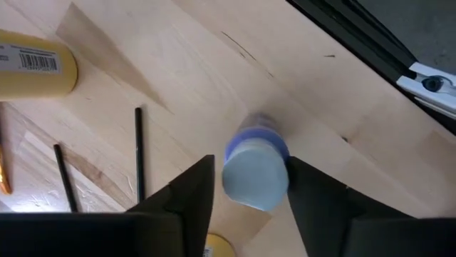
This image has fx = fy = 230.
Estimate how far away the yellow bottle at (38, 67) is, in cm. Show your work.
Actual size ≈ 4.3 cm
Opposite edges: (38, 38), (38, 96)
Size in the image = 96 − 38 = 58 px
Depth = focal length × actual size ÷ size in the image = 230 × 4.3 ÷ 58 = 17.1 cm
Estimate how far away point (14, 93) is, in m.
0.16
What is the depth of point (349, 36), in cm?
17.0
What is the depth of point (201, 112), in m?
0.20
